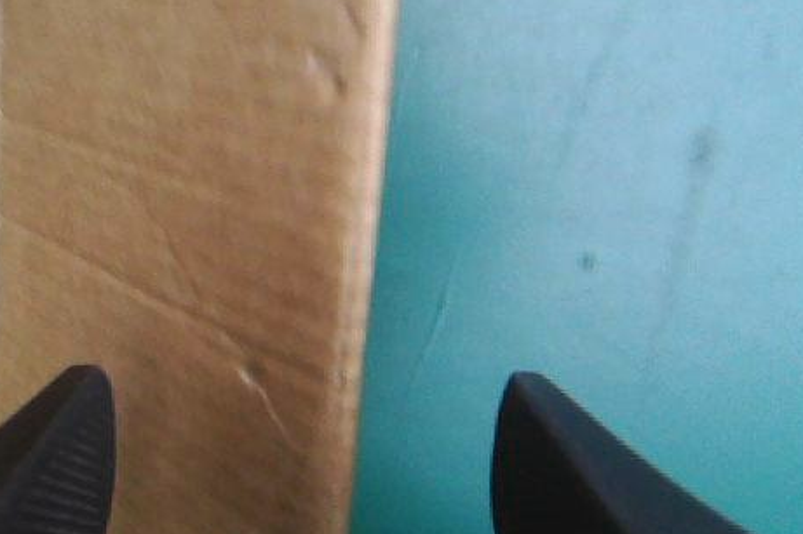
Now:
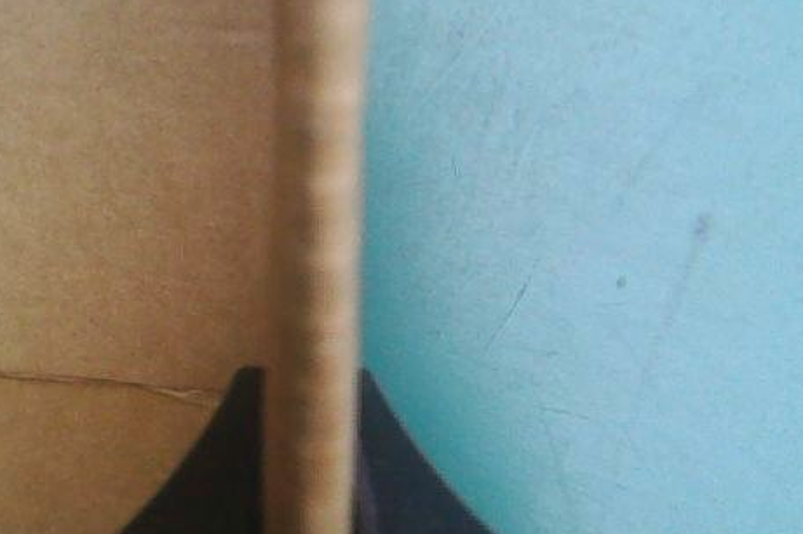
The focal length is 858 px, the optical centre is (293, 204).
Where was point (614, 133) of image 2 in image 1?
[535, 17]
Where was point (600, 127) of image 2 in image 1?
[510, 13]
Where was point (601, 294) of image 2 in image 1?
[559, 285]
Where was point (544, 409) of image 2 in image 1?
hidden
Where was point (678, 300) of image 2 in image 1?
[680, 266]
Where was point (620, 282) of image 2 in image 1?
[586, 260]
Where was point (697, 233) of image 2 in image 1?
[698, 155]
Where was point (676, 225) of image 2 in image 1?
[662, 149]
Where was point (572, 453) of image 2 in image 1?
hidden
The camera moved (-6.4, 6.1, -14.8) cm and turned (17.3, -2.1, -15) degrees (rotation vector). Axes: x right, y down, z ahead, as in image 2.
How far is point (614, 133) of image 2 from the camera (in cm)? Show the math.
Match in image 1: (535, 17)
Lens distortion: small
With the camera's turn undone = (535, 17) rotated by (-17.3, 2.1, 15) degrees = (574, 349)
Shift in y = 349 − 133 = 216 px
Pixels from centre = 349 − 204 = 145 px
Depth = (focal length × move down − pixels from centre × move ahead) / shift = (858 × 6.1 − 145 × (-14.8)) / 216 = (5233.8 − (-2146)) / 216 = 7379.8 / 216 = 34.2 cm
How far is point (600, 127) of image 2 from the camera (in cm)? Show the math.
Match in image 1: (510, 13)
Lens distortion: small
With the camera's turn undone = (510, 13) rotated by (-17.3, 2.1, 15) degrees = (549, 338)
Shift in y = 338 − 127 = 211 px
Pixels from centre = 338 − 204 = 134 px
Depth = (focal length × move down − pixels from centre × move ahead) / shift = (858 × 6.1 − 134 × (-14.8)) / 211 = (5233.8 − (-1983.2)) / 211 = 7217 / 211 = 34.2 cm
